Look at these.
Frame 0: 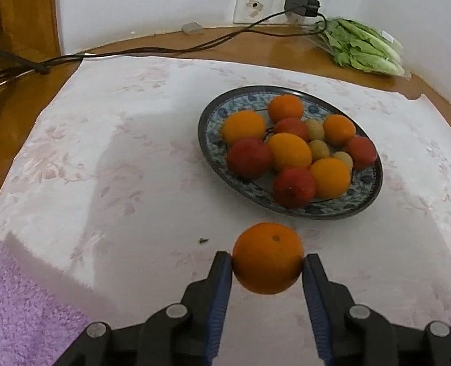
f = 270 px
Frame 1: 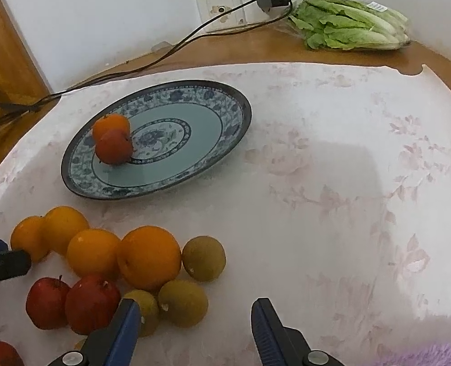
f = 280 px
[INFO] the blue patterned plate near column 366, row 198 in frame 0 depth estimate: 20.2 cm.
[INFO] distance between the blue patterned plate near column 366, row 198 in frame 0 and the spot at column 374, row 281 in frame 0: 7.0 cm.
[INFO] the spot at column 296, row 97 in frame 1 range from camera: 27.2 cm.
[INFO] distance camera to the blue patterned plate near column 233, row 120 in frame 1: 23.8 cm.
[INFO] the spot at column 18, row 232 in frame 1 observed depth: 16.2 cm.
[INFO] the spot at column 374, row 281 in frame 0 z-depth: 17.2 cm.
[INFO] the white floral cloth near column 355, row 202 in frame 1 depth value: 17.1 cm.
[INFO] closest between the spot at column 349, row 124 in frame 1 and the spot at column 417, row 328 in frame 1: The spot at column 417, row 328 in frame 1.
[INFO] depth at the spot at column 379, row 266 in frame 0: 18.0 cm.
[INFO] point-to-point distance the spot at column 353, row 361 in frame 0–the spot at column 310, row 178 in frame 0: 13.8 cm.
